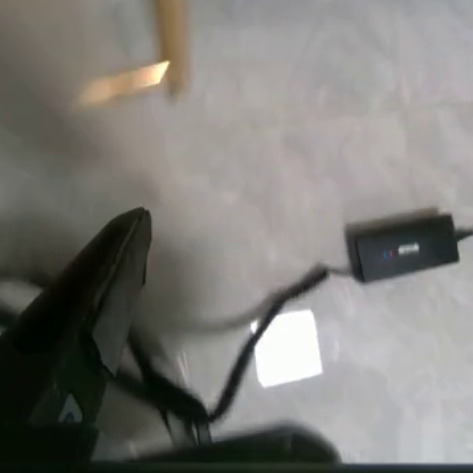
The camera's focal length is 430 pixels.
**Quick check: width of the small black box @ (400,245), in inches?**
4.4

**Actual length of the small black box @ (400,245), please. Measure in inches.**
8.2

